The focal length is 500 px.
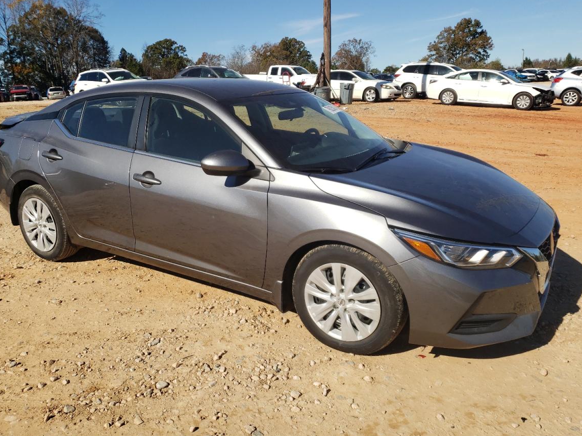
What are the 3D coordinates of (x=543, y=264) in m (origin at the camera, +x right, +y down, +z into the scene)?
(1.57, 0.29, 3.15)

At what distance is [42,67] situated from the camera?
63.9 m

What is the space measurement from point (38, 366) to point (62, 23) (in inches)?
2618

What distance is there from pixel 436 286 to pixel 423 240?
28cm

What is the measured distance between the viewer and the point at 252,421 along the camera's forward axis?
8.88 feet

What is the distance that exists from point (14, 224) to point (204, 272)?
8.16ft

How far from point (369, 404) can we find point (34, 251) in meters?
3.67

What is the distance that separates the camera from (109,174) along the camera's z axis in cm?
408

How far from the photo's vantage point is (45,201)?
15.1 ft

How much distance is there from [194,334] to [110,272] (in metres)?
1.51

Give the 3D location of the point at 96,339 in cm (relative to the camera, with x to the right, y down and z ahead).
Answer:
(-138, 86, 353)

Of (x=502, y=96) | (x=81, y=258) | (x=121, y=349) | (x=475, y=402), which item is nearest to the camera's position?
(x=475, y=402)

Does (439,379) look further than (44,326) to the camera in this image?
No

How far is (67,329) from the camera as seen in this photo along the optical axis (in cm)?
367

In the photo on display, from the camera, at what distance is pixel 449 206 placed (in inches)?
124

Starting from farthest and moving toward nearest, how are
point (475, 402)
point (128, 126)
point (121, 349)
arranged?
point (128, 126) > point (121, 349) > point (475, 402)

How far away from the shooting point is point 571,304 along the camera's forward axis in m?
3.91

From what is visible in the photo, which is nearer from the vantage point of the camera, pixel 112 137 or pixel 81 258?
pixel 112 137

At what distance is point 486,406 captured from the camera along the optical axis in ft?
9.25

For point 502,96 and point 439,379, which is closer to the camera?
point 439,379

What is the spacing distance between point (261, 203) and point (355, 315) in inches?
37.9

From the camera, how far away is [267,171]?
3.45m

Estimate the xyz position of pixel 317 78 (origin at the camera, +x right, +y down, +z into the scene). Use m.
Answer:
(1.16, -6.24, 22.55)
